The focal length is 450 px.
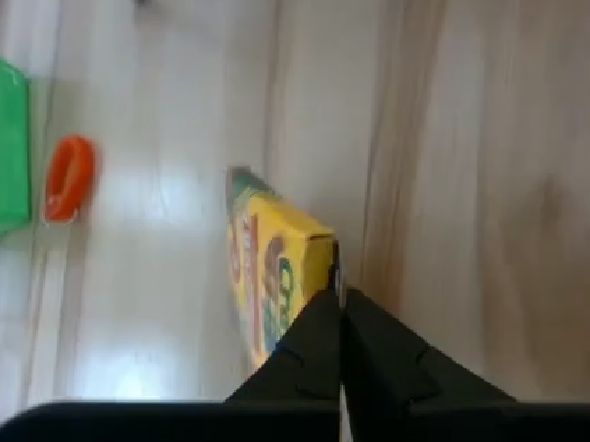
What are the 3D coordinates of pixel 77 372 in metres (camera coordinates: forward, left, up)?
(0.269, 0.130, -0.091)

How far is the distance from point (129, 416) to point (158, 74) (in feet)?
0.858

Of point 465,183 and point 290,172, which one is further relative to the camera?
point 290,172

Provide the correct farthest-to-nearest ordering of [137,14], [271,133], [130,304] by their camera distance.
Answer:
[137,14] > [130,304] > [271,133]

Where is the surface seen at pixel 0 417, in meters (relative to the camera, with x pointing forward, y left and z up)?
(0.310, 0.205, -0.137)

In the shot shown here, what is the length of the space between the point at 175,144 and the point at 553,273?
19.5 centimetres

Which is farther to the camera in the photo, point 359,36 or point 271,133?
point 271,133

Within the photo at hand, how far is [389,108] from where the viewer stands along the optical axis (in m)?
0.188

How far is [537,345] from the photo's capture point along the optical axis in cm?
14.9

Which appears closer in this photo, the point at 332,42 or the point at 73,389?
the point at 332,42

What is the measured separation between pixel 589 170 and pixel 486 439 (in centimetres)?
13.9

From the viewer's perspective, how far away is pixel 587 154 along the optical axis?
0.148 meters

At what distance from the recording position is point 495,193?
0.162 m

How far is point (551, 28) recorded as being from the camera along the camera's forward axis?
158 millimetres

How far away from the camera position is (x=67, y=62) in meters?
0.318

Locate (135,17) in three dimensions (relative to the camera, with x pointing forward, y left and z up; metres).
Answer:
(0.283, 0.099, 0.127)

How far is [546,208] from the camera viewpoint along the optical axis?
153mm

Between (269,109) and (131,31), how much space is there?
128 mm

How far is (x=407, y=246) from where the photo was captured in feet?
0.582

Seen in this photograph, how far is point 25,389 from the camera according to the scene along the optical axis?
0.975 feet

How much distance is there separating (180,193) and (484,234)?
0.516 ft

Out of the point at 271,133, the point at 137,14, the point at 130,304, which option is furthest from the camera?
the point at 137,14

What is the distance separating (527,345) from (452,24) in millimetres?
123
